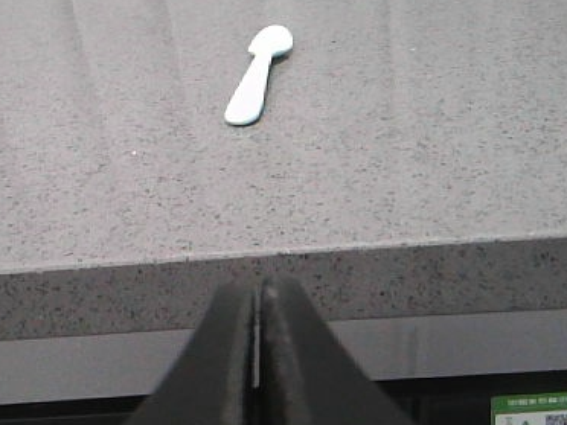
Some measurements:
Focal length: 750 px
1. The point at x=113, y=343 is how far from the camera, in cm? Number only.
37.1
2. Estimate how far from the lens the point at x=285, y=287 is. (Unit: cm) Number only.
11.4
3. which one is more distant the point at x=518, y=81 or the point at x=339, y=238
point at x=518, y=81
4. Give the depth of the point at x=69, y=236 relative to the camera. (Unit: cm) Number only.
36.4
5. Depth to the point at x=197, y=285, please. (Unit: cm) Number only.
34.7
6. Estimate depth: the point at x=122, y=294. (Unit: cm) Number only.
35.0
7. Now find how far the point at x=69, y=236 is from the point at x=285, y=287. (Unit: cm) Number only.
27.0
8. What is the direct line distance between the point at x=113, y=343 and the point at x=339, y=238, in cm? Number only.
12.2
